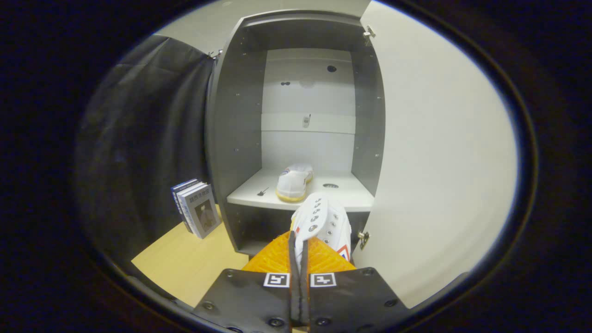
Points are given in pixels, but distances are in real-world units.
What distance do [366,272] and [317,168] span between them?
508mm

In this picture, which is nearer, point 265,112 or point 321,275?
point 321,275

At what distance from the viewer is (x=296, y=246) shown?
0.115 m

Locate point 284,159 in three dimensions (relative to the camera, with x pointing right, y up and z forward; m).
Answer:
(-0.060, 0.057, 0.564)

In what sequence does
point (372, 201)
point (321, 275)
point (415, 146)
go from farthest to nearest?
point (372, 201), point (415, 146), point (321, 275)

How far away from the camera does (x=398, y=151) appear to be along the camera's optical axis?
0.211 meters

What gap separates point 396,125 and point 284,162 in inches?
16.69

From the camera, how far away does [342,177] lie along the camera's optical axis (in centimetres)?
47.5

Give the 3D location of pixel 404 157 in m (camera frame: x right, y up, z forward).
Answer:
(0.161, 0.027, 0.194)

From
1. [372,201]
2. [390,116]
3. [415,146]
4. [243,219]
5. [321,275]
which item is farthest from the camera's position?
[243,219]

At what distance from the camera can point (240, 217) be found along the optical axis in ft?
1.273

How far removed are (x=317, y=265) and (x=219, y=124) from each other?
0.326 metres

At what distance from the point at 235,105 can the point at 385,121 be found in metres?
0.350

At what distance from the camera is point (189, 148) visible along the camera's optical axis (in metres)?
0.656

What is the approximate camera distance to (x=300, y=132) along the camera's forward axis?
0.526 meters

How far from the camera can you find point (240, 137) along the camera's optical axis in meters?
0.377

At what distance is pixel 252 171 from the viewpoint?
480mm

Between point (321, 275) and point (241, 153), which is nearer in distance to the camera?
point (321, 275)

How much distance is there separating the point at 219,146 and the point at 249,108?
0.197m

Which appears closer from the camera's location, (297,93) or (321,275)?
(321,275)

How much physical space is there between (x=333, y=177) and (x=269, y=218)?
291mm

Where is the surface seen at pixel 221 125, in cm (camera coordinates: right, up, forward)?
(-17.1, 11.7, 28.4)

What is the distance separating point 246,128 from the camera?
1.349 ft
